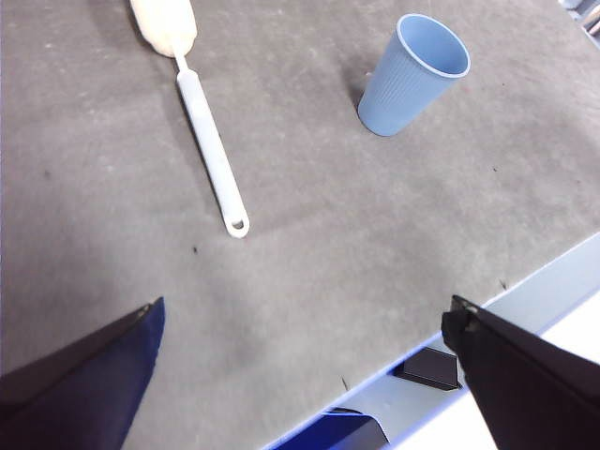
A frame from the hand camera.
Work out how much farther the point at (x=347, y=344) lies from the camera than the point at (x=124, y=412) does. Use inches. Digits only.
9.7
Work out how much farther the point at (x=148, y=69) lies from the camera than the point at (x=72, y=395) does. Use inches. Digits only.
12.4
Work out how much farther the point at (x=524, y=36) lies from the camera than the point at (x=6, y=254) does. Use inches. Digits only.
17.9
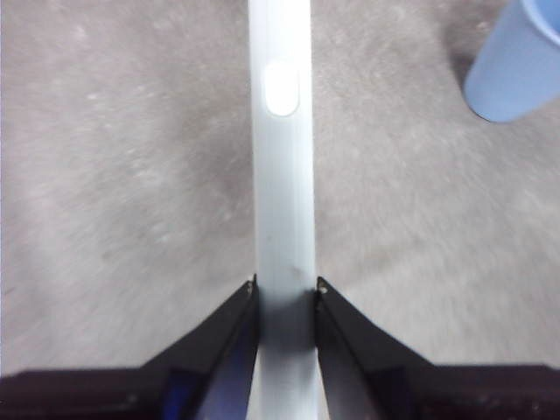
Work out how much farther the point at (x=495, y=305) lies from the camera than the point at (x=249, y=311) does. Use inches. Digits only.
7.5
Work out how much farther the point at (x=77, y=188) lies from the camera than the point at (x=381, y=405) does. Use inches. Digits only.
9.6
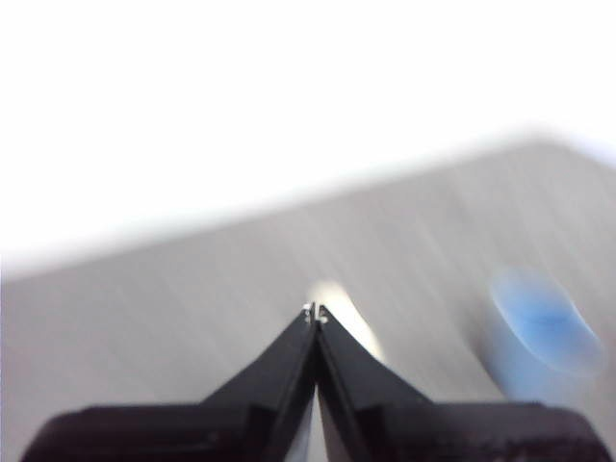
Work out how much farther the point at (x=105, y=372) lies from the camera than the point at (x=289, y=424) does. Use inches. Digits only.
17.7
